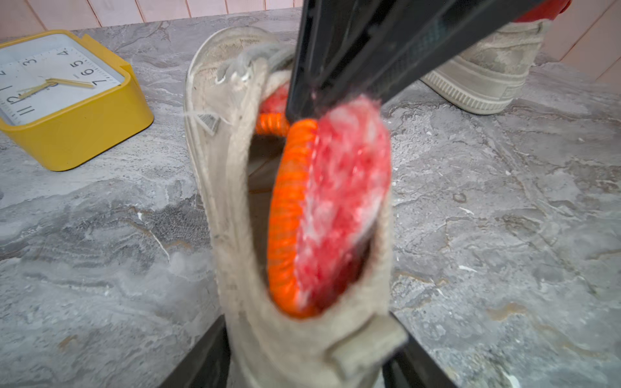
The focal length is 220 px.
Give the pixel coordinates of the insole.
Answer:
(343,188)

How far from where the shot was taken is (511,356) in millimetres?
137

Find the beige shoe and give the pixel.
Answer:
(235, 188)

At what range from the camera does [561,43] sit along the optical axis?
410mm

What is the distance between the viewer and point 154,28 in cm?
33.8

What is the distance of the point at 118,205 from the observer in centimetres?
17.4

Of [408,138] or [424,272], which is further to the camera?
[408,138]

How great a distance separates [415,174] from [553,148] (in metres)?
0.185

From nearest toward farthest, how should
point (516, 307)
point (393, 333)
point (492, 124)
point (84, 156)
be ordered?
1. point (393, 333)
2. point (516, 307)
3. point (84, 156)
4. point (492, 124)

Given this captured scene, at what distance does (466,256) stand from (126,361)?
23.8 centimetres

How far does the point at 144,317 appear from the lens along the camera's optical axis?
135 millimetres

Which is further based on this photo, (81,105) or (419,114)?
(419,114)

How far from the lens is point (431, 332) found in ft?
0.464

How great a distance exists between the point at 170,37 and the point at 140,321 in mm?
368

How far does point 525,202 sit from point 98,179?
1.263 ft

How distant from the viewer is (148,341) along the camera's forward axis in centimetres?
12.9

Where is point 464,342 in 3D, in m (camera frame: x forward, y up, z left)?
(0.140, -0.087, -0.103)

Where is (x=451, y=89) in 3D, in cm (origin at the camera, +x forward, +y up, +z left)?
(27.7, 13.0, -18.7)

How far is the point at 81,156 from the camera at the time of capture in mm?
189
